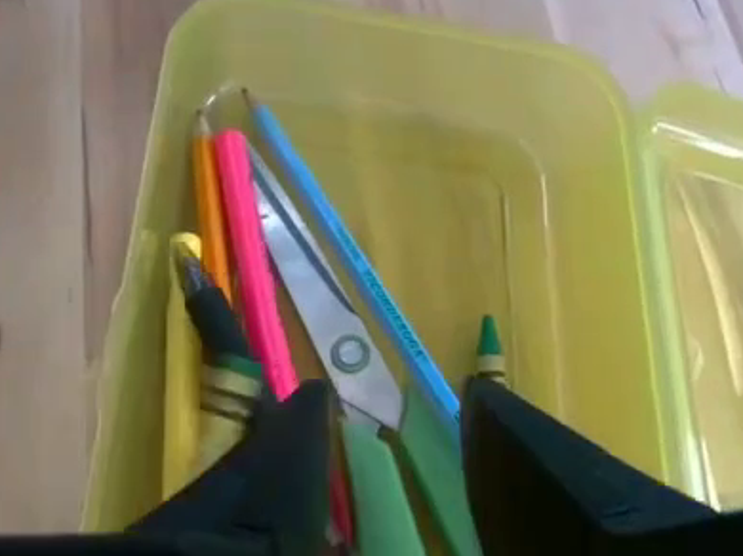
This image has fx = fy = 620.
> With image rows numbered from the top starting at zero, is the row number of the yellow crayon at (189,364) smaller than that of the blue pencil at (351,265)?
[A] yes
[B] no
[B] no
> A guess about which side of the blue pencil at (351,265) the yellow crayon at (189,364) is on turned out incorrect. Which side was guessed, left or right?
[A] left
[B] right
[B] right
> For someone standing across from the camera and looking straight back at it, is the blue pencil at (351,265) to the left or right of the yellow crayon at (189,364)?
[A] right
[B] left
[B] left
